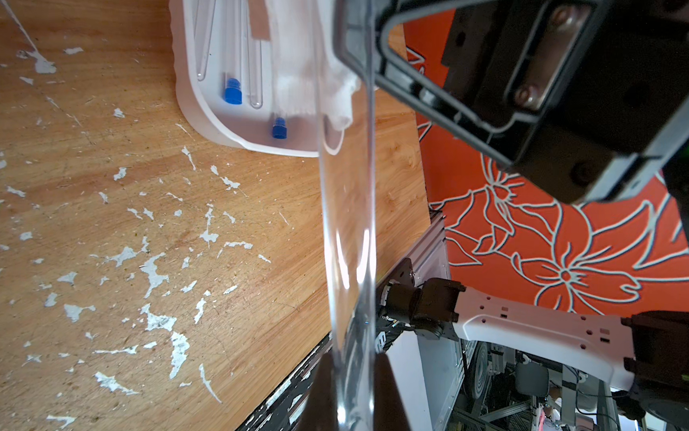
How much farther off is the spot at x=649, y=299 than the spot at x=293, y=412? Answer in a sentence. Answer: The extra depth of the spot at x=649, y=299 over the spot at x=293, y=412 is 15.2 cm.
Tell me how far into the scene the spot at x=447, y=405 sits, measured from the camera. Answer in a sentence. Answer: The distance from the camera to the spot at x=447, y=405 is 77.8 cm.
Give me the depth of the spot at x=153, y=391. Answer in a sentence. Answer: The distance between the camera and the spot at x=153, y=391 comes out to 24.4 cm.
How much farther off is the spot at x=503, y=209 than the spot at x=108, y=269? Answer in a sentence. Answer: The camera's distance to the spot at x=503, y=209 is greater than its distance to the spot at x=108, y=269 by 40.7 cm.
